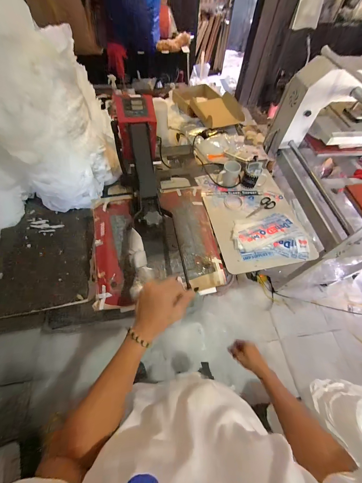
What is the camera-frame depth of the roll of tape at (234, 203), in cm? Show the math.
Opposite edges: (223, 202), (243, 202)
True span across the line of sight ≈ 9.1 cm
Span in pixels = 243 - 223 = 20 px
Focal length ≈ 200 px
Distance = focal length · true span / span in pixels = 200 · 9.1 / 20 = 91.0 cm
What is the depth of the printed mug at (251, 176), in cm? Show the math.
Opposite edges: (256, 161), (246, 187)
True span across the line of sight ≈ 13.5 cm
Span in pixels = √((256 - 246)² + (187 - 161)²) = 28 px
Distance = focal length · true span / span in pixels = 200 · 13.5 / 28 = 96.4 cm
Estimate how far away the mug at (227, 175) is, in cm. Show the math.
Opposite edges: (229, 160), (229, 187)
True span across the line of sight ≈ 13.3 cm
Span in pixels = 187 - 160 = 27 px
Distance = focal length · true span / span in pixels = 200 · 13.3 / 27 = 98.5 cm
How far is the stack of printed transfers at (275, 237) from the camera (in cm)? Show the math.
Opposite edges: (231, 237), (308, 237)
True span across the line of sight ≈ 32.4 cm
Span in pixels = 308 - 231 = 77 px
Distance = focal length · true span / span in pixels = 200 · 32.4 / 77 = 84.2 cm
